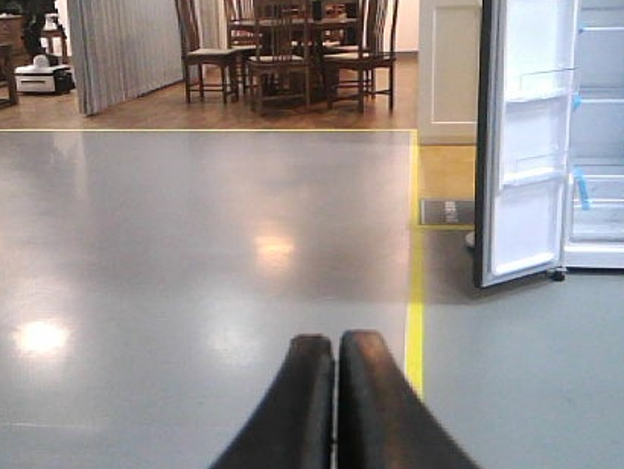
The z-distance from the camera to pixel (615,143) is 298.5 centimetres.
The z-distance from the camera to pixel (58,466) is 173.7 centimetres.
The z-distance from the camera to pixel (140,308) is 256.2 centimetres.
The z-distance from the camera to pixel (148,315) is 250.2 centimetres.
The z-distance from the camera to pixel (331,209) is 360.4 centimetres.
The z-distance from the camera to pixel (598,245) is 270.8 centimetres.
